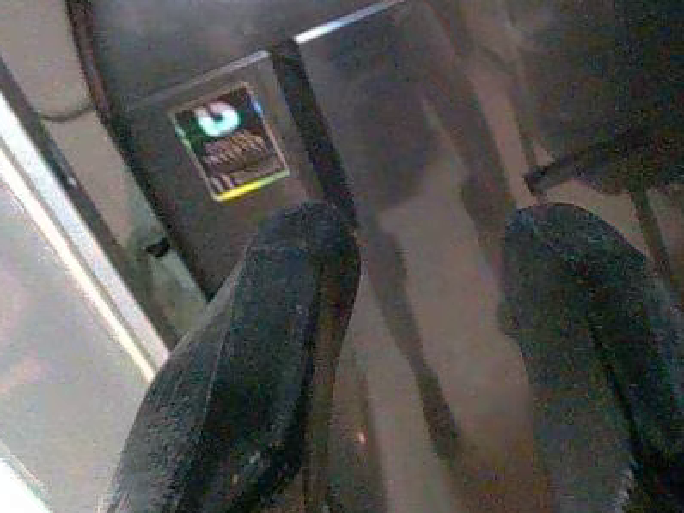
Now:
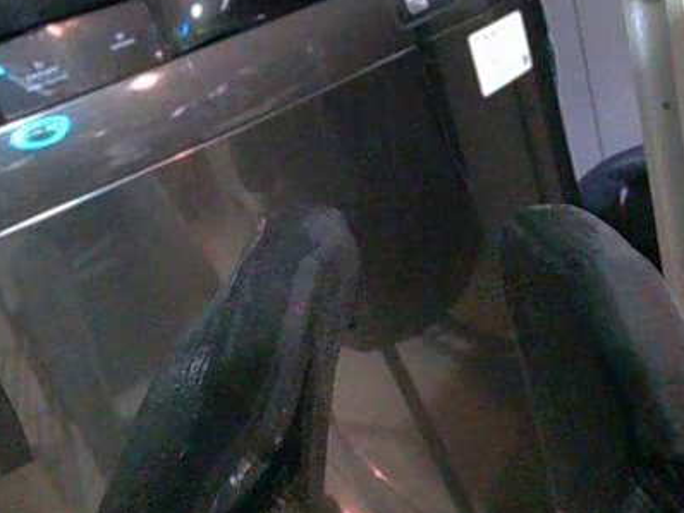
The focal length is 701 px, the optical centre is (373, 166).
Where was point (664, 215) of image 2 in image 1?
out of view
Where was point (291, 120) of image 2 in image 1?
out of view
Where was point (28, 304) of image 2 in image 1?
[365, 88]
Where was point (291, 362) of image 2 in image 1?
on the gripper
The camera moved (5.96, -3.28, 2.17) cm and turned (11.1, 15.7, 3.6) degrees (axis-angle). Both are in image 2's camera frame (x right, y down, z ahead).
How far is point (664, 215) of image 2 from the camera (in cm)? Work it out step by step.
In image 1: out of view, so can't triangulate
Estimated depth ≈ 60.7 cm
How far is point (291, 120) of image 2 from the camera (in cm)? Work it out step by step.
In image 1: out of view, so can't triangulate
Estimated depth ≈ 38.4 cm
